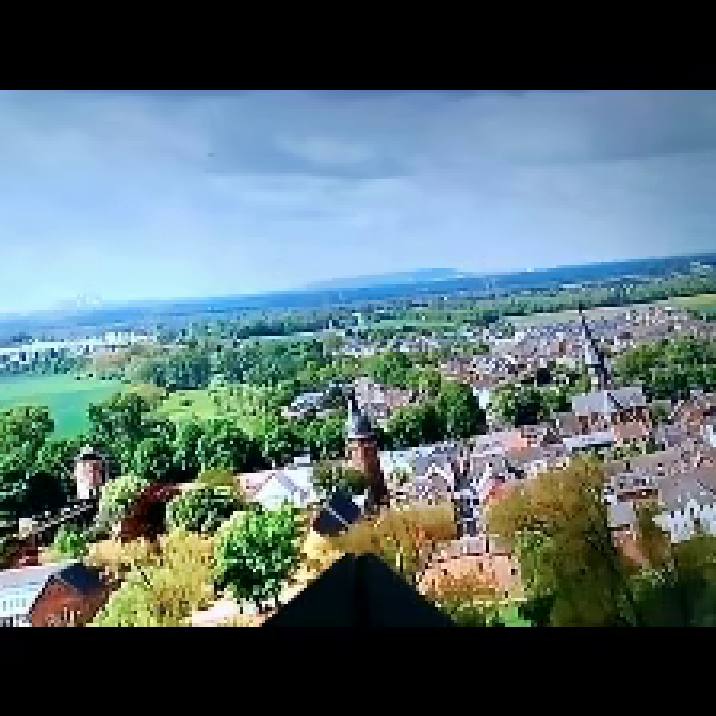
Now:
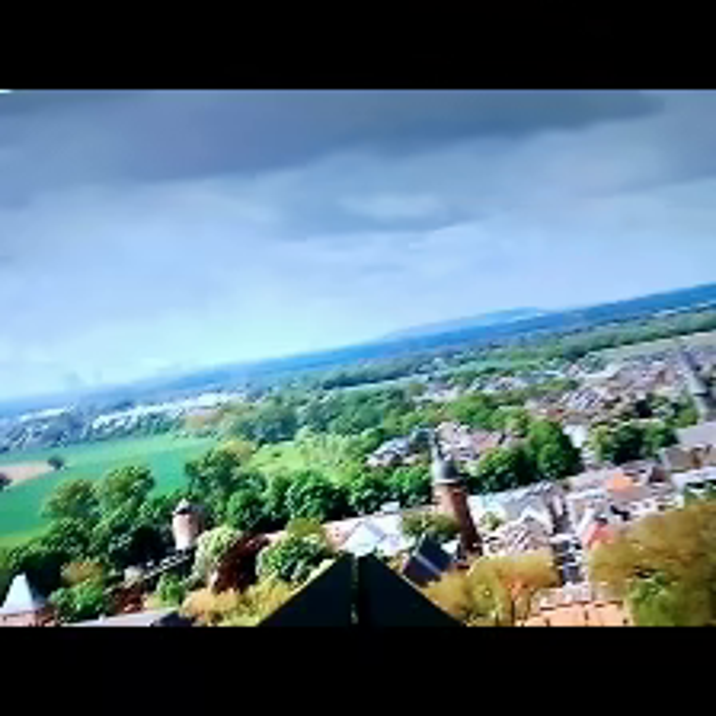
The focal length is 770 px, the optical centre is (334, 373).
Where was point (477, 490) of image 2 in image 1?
[388, 446]
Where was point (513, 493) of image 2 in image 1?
[420, 450]
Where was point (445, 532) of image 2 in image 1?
[355, 485]
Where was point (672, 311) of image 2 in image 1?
[578, 285]
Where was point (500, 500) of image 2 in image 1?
[408, 456]
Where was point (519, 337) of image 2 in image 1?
[437, 298]
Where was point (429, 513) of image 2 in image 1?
[341, 466]
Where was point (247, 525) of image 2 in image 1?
[155, 475]
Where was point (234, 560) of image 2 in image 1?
[141, 511]
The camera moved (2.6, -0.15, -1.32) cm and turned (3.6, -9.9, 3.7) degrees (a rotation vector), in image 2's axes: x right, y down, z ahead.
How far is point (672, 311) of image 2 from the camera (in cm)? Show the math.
Same point in image 1: (578, 285)
Lens distortion: small
Without the rotation = (578, 285) rotated by (-3.6, 9.9, -3.7) degrees = (727, 308)
Shift in x = 727 - 672 = 55 px
Pixels from centre = 727 - 334 = 393 px
Depth = (focal length * move right - pixels from centre * move ahead) / shift = (770 * 2.6 - 393 * (-1.32)) / 55 = (2002 - (-518.76)) / 55 = 2520.76 / 55 = 45.8 cm
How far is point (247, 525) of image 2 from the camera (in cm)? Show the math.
Same point in image 1: (155, 475)
Lens distortion: small
Without the rotation = (155, 475) rotated by (-3.6, 9.9, -3.7) degrees = (298, 529)
Shift in x = 298 - 247 = 51 px
Pixels from centre = 298 - 334 = -36 px
Depth = (focal length * move right - pixels from centre * move ahead) / shift = (770 * 2.6 - (-36) * (-1.32)) / 51 = (2002 - 47.52) / 51 = 1954.48 / 51 = 38.3 cm
